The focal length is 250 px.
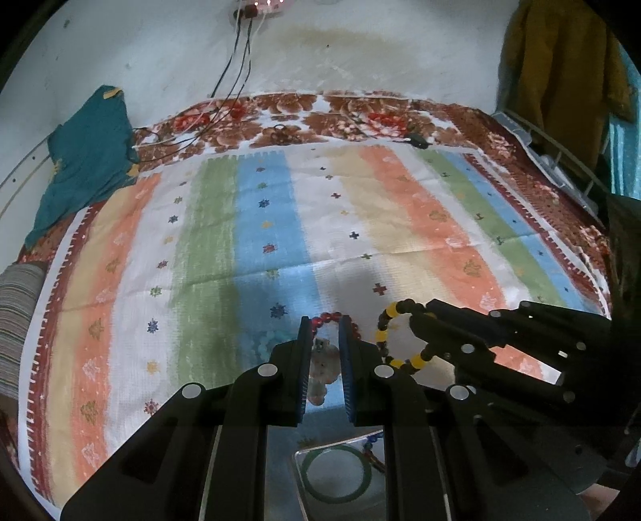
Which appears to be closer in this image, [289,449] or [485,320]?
[485,320]

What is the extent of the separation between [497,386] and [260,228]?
15.64 inches

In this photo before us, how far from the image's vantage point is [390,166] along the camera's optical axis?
0.573 metres

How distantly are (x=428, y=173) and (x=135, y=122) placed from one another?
105.4 centimetres

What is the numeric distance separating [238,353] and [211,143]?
0.614 m

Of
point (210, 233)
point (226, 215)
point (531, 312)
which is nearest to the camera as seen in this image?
point (531, 312)

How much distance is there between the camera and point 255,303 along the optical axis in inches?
12.63

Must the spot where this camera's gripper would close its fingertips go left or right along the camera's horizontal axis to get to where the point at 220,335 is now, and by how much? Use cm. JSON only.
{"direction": "left", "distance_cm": 13.3}

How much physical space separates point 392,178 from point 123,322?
0.604 meters

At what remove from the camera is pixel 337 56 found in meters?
0.657

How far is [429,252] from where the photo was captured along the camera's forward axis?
39.3 cm

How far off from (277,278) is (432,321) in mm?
248

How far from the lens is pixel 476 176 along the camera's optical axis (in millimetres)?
614

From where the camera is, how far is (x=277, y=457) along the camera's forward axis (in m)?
0.199

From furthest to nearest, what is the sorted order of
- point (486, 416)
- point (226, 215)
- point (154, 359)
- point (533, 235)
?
1. point (533, 235)
2. point (226, 215)
3. point (154, 359)
4. point (486, 416)

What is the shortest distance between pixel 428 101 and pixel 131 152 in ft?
3.815

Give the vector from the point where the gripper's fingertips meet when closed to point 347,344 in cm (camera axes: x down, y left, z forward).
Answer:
(-0.2, -1.0, -3.5)

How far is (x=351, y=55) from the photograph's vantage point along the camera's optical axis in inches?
26.05

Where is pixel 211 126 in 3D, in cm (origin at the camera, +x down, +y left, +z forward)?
(-45.8, 37.4, 65.9)

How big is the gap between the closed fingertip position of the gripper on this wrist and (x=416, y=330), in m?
0.062

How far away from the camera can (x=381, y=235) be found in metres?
0.410

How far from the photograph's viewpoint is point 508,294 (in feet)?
1.146

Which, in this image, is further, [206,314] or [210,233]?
[210,233]

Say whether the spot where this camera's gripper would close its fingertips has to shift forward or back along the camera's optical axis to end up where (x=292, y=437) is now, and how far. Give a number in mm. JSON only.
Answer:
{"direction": "forward", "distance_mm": 87}

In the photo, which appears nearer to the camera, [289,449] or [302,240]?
[289,449]

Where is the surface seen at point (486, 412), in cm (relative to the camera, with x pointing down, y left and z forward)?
(4.4, -4.9, 5.2)

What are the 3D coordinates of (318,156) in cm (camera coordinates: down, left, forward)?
(-27.0, 1.6, 57.7)
